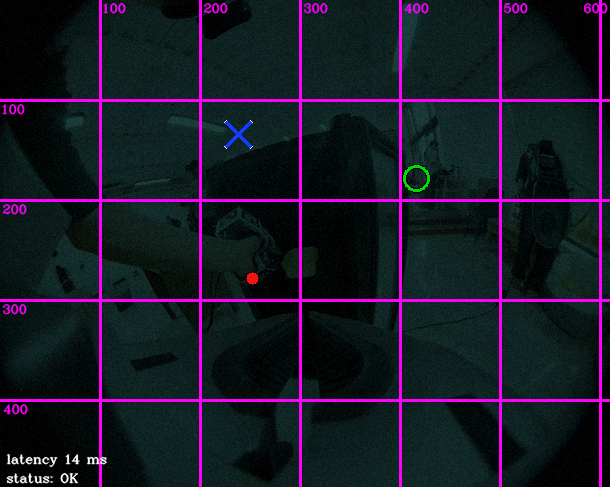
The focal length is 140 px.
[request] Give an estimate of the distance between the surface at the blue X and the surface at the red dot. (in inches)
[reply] 164.3 inches.
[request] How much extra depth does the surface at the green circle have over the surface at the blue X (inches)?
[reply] 70.5 inches.
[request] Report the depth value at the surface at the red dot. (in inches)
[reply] 11.2 inches.
